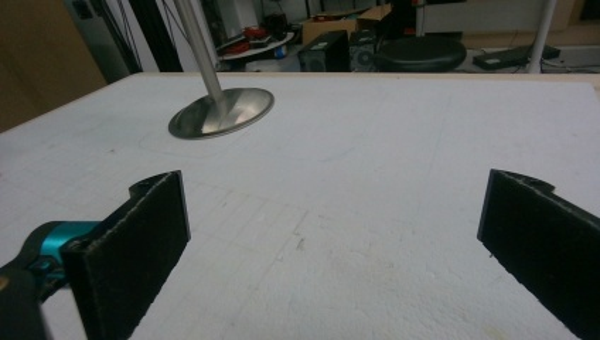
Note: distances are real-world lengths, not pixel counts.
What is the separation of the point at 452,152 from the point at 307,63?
1.59 m

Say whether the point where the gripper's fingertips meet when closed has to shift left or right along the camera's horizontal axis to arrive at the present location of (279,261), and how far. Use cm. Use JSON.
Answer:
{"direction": "left", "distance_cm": 2.2}

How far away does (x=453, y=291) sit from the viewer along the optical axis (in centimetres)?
16.5

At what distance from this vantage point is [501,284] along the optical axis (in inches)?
6.41

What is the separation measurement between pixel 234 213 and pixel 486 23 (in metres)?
1.91

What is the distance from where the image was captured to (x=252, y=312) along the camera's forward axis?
0.17 m

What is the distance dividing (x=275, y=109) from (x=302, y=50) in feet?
4.76

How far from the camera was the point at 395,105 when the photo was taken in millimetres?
348

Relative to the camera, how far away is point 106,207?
0.29 meters

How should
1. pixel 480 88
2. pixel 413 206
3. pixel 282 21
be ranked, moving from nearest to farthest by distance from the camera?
pixel 413 206, pixel 480 88, pixel 282 21

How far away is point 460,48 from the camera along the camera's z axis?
104.8 cm

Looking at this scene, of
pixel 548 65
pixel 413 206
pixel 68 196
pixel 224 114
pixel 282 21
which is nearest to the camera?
pixel 413 206

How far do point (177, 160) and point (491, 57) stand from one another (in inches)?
89.17

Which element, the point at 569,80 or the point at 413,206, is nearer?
the point at 413,206

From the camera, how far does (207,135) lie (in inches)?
14.51

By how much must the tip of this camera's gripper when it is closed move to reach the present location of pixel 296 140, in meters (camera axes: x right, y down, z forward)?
(-0.012, -0.036, 0.211)

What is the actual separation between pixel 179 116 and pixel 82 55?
1.78 meters

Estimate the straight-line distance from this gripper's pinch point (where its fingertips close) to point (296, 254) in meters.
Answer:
0.10

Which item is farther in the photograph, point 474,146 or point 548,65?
point 548,65

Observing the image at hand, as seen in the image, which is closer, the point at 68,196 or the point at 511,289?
the point at 511,289

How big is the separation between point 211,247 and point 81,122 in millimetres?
423

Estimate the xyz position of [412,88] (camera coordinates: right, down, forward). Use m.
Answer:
(0.138, -0.099, 0.376)

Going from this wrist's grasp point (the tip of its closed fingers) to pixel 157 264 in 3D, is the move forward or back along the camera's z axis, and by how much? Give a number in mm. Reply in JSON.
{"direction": "back", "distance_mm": 37}

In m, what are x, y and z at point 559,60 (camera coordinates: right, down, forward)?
(1.540, -0.647, 1.810)

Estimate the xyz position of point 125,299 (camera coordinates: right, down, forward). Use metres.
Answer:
(-0.036, 0.027, 0.064)

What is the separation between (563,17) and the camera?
6.084 feet

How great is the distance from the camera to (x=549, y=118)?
0.27m
